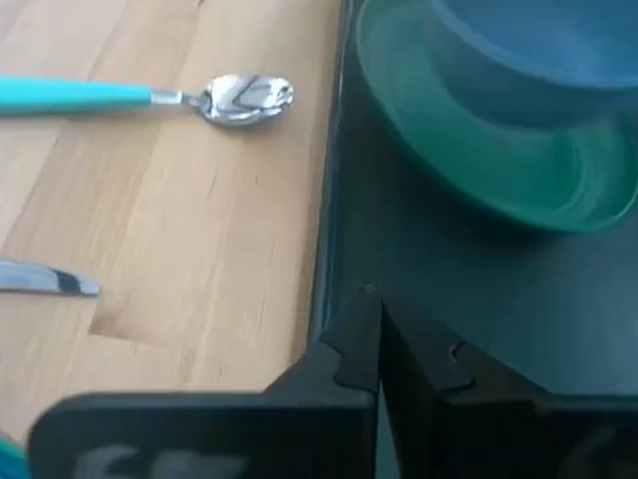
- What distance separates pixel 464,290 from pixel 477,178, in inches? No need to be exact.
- 4 inches
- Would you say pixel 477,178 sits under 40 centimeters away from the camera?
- yes
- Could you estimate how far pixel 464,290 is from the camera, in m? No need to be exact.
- 0.27 meters
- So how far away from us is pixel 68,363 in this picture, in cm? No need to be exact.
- 19 centimeters
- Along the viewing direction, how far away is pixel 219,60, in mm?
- 292 millimeters
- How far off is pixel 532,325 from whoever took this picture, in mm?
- 273 millimeters
